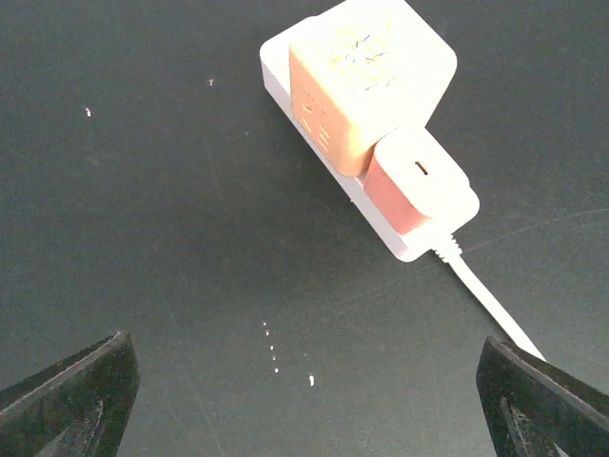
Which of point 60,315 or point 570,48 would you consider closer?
point 60,315

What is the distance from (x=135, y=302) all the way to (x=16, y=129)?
149mm

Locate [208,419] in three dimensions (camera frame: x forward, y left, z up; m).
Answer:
(0.205, 0.052, -0.105)

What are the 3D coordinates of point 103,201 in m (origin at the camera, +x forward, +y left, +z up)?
(0.238, 0.128, 0.018)

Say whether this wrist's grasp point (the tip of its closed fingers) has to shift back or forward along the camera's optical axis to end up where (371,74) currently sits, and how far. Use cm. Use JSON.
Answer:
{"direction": "forward", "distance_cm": 5.6}

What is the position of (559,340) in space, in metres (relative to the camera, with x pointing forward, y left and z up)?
(0.213, -0.148, -0.064)

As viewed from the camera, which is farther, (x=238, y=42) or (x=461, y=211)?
(x=238, y=42)

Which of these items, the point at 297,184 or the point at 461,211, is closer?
the point at 461,211

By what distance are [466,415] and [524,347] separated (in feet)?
0.165

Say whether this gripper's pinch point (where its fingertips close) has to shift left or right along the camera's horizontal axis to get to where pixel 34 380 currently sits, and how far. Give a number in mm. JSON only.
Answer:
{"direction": "left", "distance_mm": 51}

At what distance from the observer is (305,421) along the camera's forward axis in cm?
20.4

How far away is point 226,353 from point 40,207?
153 mm

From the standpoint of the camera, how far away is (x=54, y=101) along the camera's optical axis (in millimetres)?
257

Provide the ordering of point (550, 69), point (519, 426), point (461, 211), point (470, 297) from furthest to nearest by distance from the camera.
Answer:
point (550, 69)
point (470, 297)
point (461, 211)
point (519, 426)

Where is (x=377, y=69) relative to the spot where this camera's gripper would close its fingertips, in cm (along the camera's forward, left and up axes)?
(5.7, -3.0, 9.9)

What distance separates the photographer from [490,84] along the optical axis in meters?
0.255

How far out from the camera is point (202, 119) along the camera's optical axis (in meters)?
0.251

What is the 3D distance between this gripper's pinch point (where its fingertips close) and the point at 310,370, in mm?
125

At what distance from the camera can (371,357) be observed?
0.696 ft

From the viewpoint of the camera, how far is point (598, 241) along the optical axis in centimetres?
22.7

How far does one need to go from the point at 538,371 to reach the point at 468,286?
15.4 cm

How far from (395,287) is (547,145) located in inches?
5.54

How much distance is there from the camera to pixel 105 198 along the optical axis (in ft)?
0.782

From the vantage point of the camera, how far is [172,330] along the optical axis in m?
0.217

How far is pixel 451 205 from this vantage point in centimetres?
15.9

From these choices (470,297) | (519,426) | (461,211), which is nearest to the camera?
(519,426)

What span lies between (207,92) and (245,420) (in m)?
0.208
